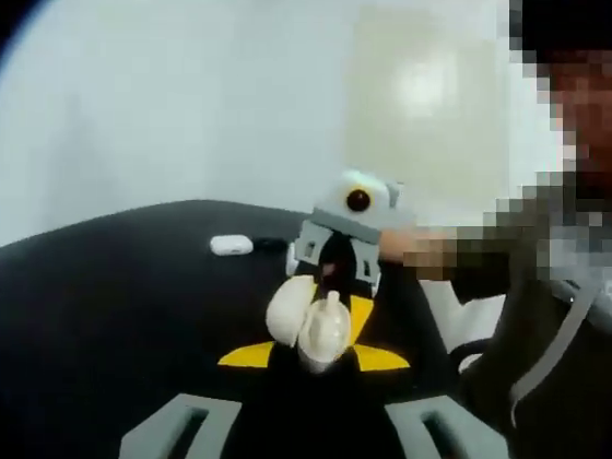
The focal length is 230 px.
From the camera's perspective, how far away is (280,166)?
0.732 meters

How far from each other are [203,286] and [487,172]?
0.844m

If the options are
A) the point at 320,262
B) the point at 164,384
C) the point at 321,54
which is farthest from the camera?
the point at 321,54

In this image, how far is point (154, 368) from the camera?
9.7 centimetres

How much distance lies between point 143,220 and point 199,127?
0.427 metres

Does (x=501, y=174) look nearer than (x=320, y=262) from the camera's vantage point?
No

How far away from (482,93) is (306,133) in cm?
65.0

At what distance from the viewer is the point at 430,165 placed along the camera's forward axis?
0.633 m

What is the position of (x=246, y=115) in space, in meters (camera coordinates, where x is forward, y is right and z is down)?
(0.709, -0.207, -0.394)

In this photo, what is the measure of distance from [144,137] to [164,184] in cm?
17.1

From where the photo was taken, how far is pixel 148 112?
463 mm

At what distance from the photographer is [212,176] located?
78.6cm

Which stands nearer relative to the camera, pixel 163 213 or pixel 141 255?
pixel 141 255

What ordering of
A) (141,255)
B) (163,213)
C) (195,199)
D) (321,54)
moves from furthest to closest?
(195,199), (321,54), (163,213), (141,255)

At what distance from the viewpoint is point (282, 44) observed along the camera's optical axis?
0.619 metres

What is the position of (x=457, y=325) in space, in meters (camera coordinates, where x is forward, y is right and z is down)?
(0.668, 0.560, 0.351)

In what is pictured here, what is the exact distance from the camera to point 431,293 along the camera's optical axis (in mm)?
672

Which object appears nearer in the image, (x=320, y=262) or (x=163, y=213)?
(x=320, y=262)

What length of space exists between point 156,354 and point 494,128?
3.129ft

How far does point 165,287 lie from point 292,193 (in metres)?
0.588

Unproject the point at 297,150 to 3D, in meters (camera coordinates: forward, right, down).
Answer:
(0.708, -0.027, -0.253)

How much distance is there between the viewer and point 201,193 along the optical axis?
0.802 m

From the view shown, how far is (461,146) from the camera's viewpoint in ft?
1.937
